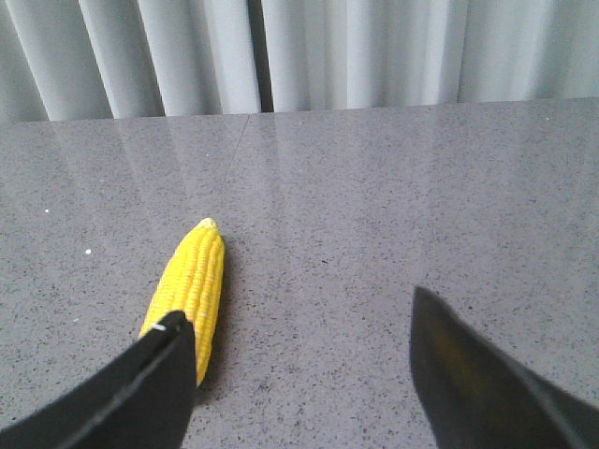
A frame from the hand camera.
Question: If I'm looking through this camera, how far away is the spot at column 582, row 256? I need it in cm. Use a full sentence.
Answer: The z-distance from the camera to the spot at column 582, row 256 is 40.2 cm.

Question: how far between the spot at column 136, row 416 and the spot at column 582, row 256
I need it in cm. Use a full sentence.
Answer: The vector from the spot at column 136, row 416 to the spot at column 582, row 256 has a length of 42.3 cm.

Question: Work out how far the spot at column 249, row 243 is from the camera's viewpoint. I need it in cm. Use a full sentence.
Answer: The spot at column 249, row 243 sits 45.0 cm from the camera.

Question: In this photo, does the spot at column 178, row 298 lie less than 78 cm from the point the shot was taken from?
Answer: Yes.

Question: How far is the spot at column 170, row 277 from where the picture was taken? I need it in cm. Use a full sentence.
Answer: The spot at column 170, row 277 lies at roughly 34.6 cm from the camera.

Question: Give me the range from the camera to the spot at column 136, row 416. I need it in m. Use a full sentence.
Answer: Measured from the camera, the spot at column 136, row 416 is 0.080 m away.

